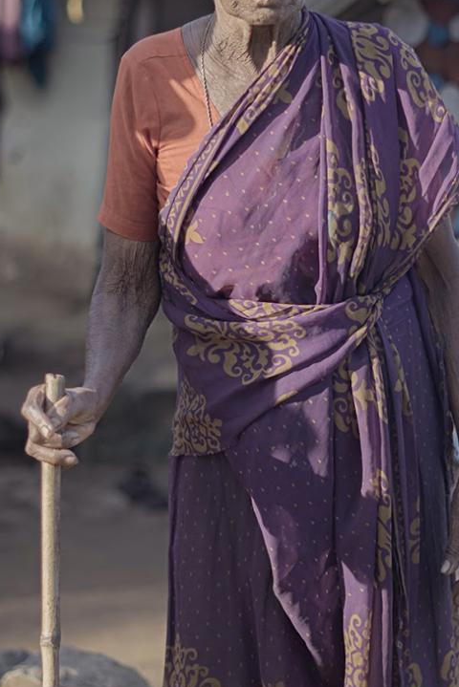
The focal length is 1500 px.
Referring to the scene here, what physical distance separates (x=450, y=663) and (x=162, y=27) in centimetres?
756

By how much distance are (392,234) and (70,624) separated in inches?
161

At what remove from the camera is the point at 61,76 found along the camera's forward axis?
9.84 m

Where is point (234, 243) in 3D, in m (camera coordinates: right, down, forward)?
(0.01, -0.17, 2.46)

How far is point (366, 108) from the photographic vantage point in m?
2.48

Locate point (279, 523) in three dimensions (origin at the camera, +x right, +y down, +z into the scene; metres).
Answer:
(0.08, 0.30, 2.52)

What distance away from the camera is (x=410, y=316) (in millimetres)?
2599

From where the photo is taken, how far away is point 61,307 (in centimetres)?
965

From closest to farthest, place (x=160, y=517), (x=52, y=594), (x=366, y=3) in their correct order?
1. (x=52, y=594)
2. (x=366, y=3)
3. (x=160, y=517)

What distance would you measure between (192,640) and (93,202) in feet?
24.3

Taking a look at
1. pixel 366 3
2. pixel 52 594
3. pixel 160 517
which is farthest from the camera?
pixel 160 517

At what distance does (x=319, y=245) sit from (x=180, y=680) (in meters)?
0.81

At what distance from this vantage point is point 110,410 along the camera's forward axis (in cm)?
827

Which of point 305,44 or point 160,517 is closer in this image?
point 305,44

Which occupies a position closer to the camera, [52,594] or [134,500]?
[52,594]

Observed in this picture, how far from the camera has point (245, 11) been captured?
8.05 ft

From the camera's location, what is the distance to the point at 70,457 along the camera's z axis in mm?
2351

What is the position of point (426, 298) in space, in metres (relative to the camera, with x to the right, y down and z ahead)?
(0.36, -0.08, 2.70)

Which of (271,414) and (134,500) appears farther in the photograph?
(134,500)

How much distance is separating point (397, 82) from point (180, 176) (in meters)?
0.41

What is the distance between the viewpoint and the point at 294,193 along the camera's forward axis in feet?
8.00

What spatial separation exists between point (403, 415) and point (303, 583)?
1.08ft

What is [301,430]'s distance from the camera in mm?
2507
